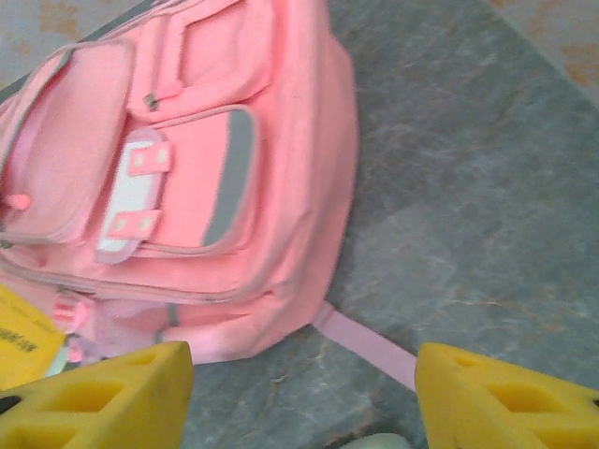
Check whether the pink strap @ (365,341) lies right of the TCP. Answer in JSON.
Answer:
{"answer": true}
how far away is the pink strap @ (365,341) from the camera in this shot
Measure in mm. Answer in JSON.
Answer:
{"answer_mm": 318}
